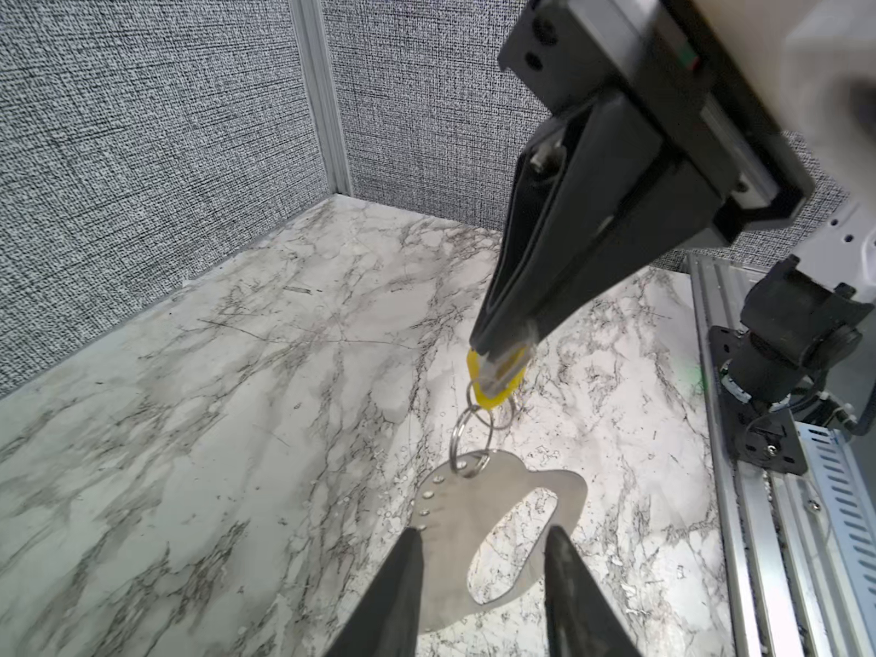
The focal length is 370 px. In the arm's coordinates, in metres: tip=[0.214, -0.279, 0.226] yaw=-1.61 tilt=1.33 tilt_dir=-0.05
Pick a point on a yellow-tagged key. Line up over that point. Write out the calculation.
Yellow-tagged key: pixel (491, 395)
Where the gripper would land: below the picture
Gap right in the picture ≈ 0.005 m
Gap up in the picture ≈ 0.038 m
Picture right, in the arm's axes = (cos(yaw), sin(yaw)) = (cos(-1.61), sin(-1.61)) = (-0.039, -0.999)
Picture up, in the arm's axes = (-sin(yaw), cos(yaw)) = (0.999, -0.039)
Move = gap right · picture right + gap up · picture up = 0.005 · (-0.039, -0.999) + 0.038 · (0.999, -0.039) = (0.038, -0.006) m
Goal = tip + move = (0.214, -0.279) + (0.038, -0.006) = (0.252, -0.285) m
Distance to move = √(0.038² + (-0.006)²) = 0.038 m
Already lined up (within 0.02 m)? 0.038 ≥ 0.02, so no
